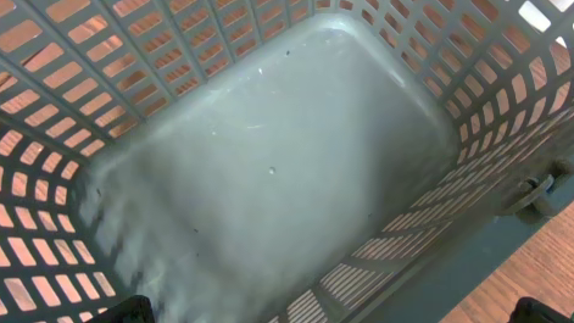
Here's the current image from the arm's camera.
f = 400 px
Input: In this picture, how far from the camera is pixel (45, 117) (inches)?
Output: 13.4
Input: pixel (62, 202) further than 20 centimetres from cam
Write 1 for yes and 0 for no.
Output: 1
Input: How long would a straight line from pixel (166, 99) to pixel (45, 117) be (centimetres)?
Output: 10.4
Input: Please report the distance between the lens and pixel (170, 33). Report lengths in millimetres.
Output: 340
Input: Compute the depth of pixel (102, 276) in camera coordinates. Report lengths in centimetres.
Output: 37.4
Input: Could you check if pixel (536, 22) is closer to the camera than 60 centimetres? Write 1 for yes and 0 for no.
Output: 1
